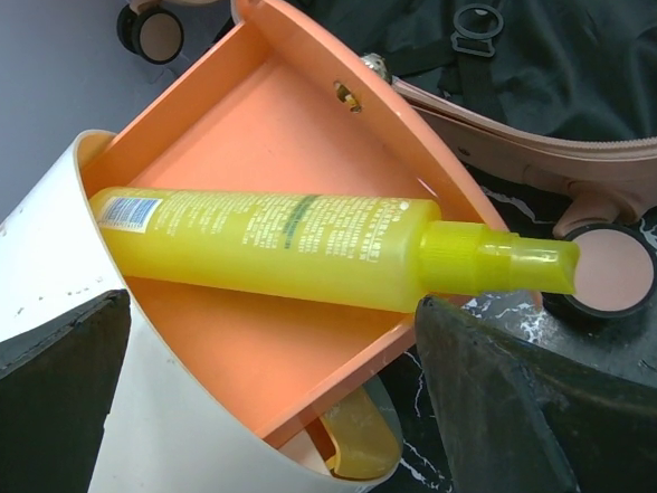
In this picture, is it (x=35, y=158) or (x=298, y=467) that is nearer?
(x=298, y=467)

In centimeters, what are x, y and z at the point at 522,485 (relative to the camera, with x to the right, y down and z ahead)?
(3.4, 4.2, 8.9)

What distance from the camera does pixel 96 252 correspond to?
0.548 feet

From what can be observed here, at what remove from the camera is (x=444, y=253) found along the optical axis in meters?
0.151

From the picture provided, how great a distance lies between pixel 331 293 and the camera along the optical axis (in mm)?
170

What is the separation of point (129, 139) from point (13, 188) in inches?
12.93

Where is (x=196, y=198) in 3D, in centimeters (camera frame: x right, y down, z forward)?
(-5.7, -2.1, 20.2)

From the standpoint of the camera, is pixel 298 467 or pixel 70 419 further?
pixel 298 467

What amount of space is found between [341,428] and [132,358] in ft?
0.299

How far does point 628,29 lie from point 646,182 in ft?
0.502

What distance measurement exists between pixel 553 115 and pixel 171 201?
279 millimetres

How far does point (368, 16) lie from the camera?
471 mm

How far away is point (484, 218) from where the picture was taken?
158mm

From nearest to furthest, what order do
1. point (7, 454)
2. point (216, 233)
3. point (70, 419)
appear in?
point (7, 454) < point (70, 419) < point (216, 233)

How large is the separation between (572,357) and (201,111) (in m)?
0.278

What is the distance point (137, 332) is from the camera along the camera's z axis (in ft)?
0.500

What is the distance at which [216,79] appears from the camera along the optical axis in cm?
26.7

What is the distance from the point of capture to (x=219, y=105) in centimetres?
27.6

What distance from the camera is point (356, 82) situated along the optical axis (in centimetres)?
16.4

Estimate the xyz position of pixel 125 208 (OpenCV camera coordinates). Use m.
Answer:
(-0.092, -0.017, 0.211)

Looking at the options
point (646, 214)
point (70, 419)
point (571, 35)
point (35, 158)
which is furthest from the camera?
point (35, 158)

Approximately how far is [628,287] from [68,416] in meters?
0.287

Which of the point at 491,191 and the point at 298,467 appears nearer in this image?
the point at 298,467
